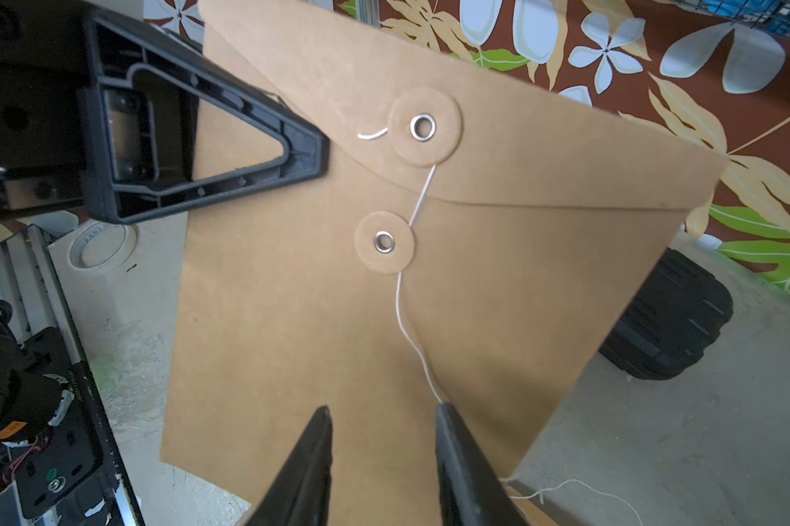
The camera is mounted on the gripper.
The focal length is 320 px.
Going 100 millimeters along the direction the fingers point: short of the black case near (677,313) still? True or false?
true
The black case near (677,313), left of the hand or right of it?
right
